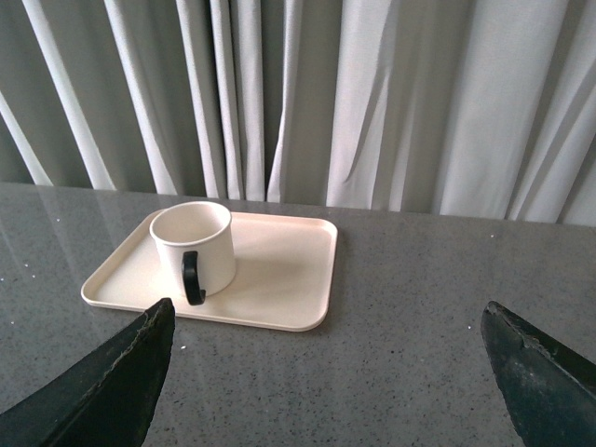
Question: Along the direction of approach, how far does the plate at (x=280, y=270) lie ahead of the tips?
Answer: 33.2 cm.

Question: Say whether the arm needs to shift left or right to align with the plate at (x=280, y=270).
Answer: Left.

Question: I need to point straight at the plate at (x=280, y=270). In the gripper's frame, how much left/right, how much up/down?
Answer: 3.3 cm to the left, 23.3 cm down.

